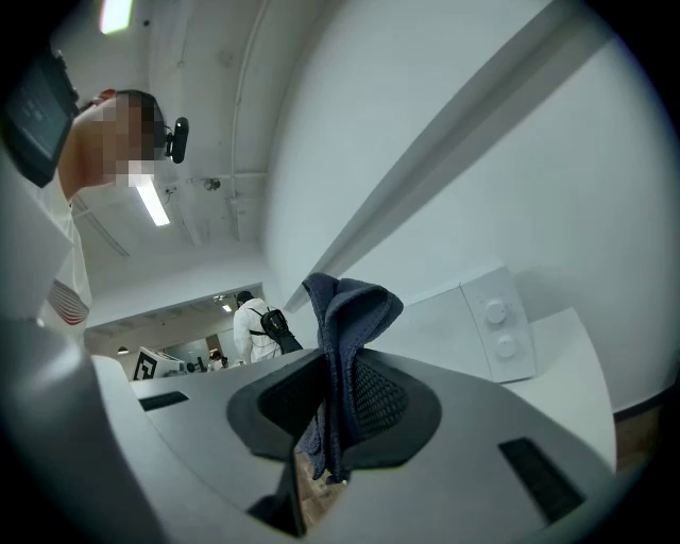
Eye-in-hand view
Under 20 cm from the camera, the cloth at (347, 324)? Yes.
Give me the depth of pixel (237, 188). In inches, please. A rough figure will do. 78 in.
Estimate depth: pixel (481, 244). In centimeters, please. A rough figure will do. 51 cm.
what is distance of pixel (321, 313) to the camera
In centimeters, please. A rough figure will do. 10 cm.
